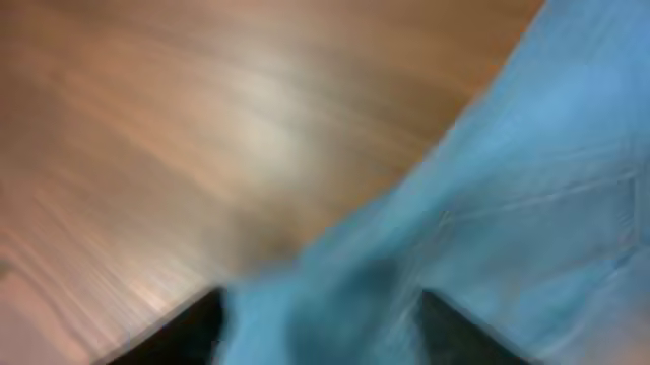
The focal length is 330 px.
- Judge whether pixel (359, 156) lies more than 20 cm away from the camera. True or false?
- true
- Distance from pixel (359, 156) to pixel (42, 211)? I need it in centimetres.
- 41.9 cm
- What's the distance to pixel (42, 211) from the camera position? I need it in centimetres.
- 42.5 cm
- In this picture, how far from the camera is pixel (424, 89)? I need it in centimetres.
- 31.1 cm
